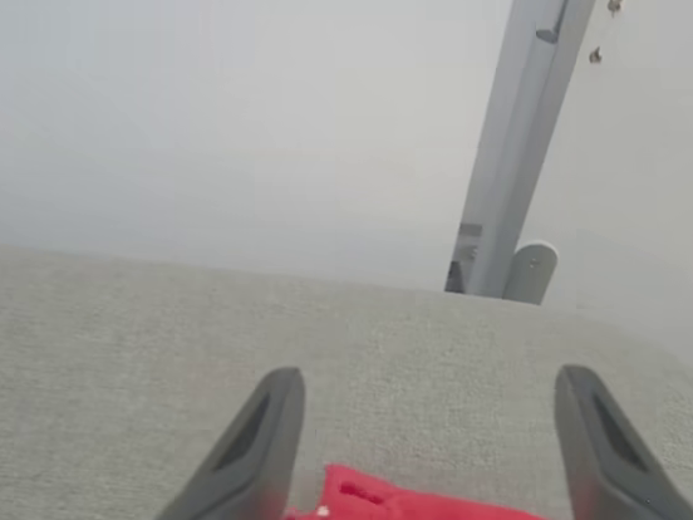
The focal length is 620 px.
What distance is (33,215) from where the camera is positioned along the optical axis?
0.531 m

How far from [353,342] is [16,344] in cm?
18.1

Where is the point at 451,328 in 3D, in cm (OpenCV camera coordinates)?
(6.9, 4.6, 39.8)

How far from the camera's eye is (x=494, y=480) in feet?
1.001

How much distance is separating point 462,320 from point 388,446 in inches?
4.69

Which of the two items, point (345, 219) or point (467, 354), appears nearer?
point (467, 354)

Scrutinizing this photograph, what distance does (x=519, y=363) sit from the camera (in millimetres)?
380

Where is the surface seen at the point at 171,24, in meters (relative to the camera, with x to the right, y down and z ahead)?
(-0.118, -0.160, 0.436)

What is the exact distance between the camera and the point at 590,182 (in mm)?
568

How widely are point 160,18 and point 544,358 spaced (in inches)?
13.51

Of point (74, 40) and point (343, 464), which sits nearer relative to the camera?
point (343, 464)

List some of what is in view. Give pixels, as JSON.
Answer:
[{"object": "pale upright post", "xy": [541, 65]}]

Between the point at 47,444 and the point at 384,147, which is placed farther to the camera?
the point at 384,147

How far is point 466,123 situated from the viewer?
0.487 m

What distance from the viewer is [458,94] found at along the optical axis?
47.3cm

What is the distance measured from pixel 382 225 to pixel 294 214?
3.04 inches

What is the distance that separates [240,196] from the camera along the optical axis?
52.5 cm

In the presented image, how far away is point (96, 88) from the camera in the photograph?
1.527ft
